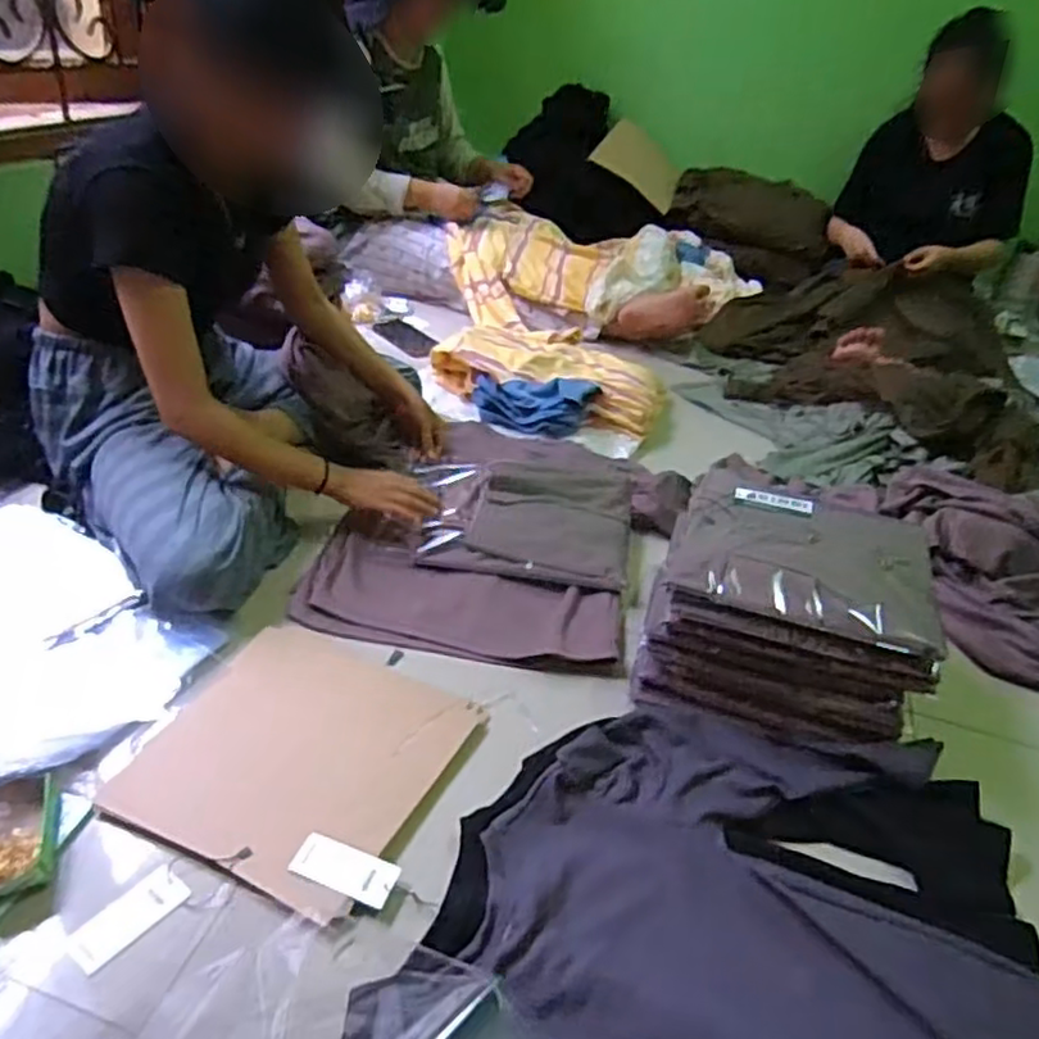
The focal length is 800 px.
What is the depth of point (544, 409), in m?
1.365
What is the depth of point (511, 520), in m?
1.128
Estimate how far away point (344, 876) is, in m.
0.690
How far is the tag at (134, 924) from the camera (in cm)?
65.2
